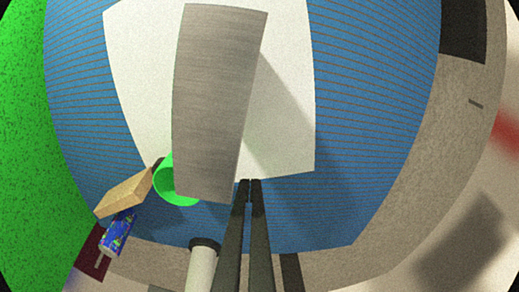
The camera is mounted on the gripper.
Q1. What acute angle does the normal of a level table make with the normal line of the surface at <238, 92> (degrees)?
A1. 0

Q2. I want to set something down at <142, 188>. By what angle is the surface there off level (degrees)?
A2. 90

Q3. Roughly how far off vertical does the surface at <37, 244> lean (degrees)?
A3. 0

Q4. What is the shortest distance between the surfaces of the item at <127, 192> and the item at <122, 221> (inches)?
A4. 1

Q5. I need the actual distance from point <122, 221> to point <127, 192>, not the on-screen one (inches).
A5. 6

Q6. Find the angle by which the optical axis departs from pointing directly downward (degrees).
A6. 29

